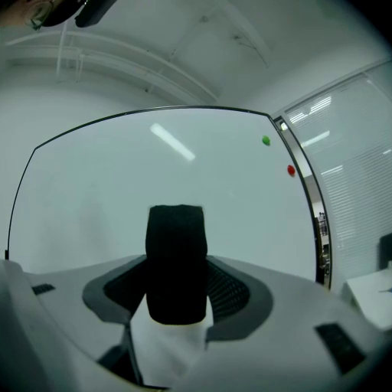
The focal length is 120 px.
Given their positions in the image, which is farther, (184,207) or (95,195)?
(95,195)

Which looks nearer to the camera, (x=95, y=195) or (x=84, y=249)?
(x=84, y=249)

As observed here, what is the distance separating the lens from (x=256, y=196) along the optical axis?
0.841 ft

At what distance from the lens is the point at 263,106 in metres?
1.135

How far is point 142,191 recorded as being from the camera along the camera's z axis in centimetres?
22.9

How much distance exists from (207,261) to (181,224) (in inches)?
1.51

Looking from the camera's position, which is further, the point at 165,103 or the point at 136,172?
the point at 165,103

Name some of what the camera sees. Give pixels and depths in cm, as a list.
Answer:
- eraser (177, 256): 8.7 cm

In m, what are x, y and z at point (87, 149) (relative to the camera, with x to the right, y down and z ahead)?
(-0.331, -0.148, 0.251)

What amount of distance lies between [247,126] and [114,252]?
504 millimetres

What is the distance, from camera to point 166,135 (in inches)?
11.48

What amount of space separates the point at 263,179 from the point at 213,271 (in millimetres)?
267

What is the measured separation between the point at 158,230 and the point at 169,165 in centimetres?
19.6

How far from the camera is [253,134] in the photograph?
33.2 cm

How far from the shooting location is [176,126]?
308 millimetres

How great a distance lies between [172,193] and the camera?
0.772 feet

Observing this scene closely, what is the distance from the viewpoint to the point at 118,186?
22.6 cm

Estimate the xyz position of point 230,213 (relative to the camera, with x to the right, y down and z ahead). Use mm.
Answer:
(72, 35, 235)
